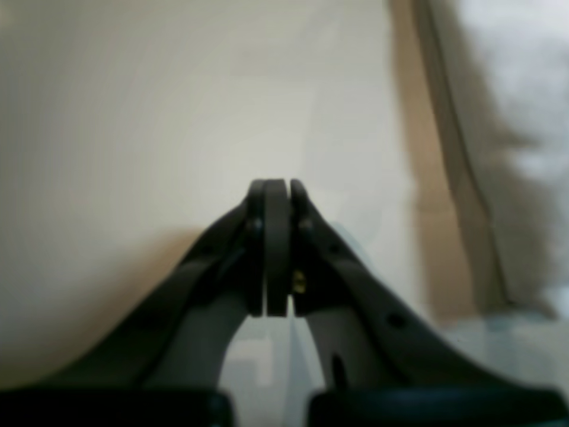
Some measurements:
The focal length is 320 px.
Question: For the point at 540,118 and the spot at 73,324, which is farther from the camera? Format: JSON
Answer: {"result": "spot at 73,324"}

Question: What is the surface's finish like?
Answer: Smooth and plain

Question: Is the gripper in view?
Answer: Yes, at the bottom

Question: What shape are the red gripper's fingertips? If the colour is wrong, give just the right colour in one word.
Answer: Black

